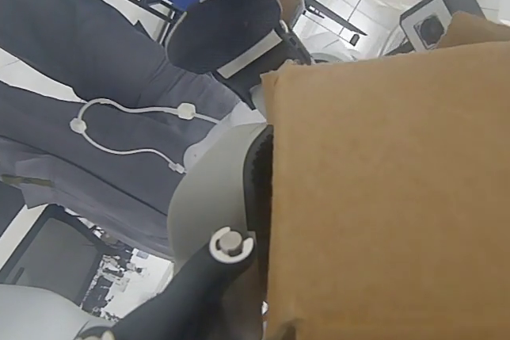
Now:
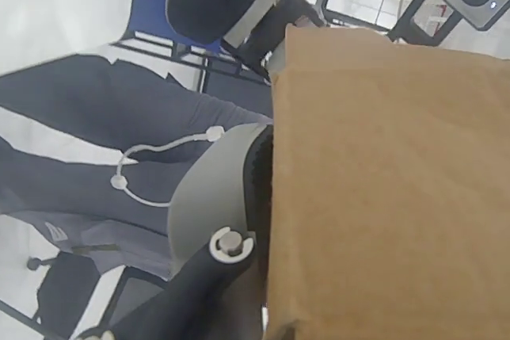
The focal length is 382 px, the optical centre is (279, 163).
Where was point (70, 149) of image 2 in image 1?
[12, 70]
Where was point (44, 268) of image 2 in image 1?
out of view
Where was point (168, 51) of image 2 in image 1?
out of view
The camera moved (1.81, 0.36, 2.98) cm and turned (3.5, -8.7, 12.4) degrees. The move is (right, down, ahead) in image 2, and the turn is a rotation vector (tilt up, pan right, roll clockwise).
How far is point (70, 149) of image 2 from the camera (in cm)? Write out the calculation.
Match in image 1: (12, 70)
Lens distortion: too large to triangulate
Depth by eye: about 183.7 cm
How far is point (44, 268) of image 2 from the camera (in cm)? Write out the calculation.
Match in image 1: out of view, so can't triangulate
Depth by eye: about 185.8 cm
